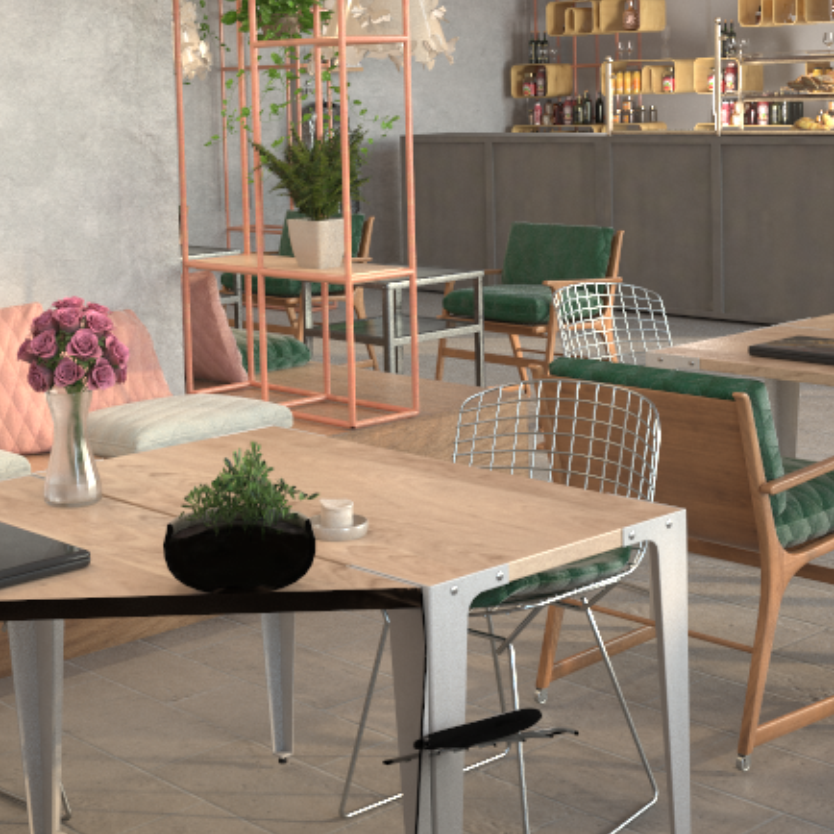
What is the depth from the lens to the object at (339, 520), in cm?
311.2
